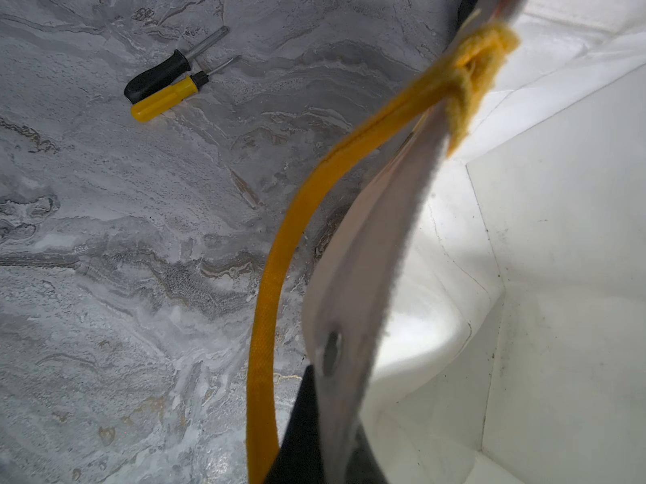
Tell me which of the point at <361, 66> and the point at <61, 152> is more distant from the lens.
(A) the point at <61, 152>
(B) the point at <361, 66>
B
How far is the point at <175, 289> from me, looking through this camera?
(A) 11.1 inches
(B) 2.9 inches
(C) 5.6 inches
A
How far into the scene is the point at <239, 222>, counting from the camera?
(A) 5.9 inches
(B) 11.8 inches
(C) 16.7 inches
(D) 8.4 inches
B
Depth of the point at <154, 310> from the viewer?
(A) 6.8 inches
(B) 10.9 inches
B
So how far away from us is the point at <84, 236> in this picture?
(A) 11.0 inches
(B) 18.1 inches
A
Could you estimate how far the point at <541, 258> is from the camera?
(A) 5.0 inches
(B) 10.2 inches
B
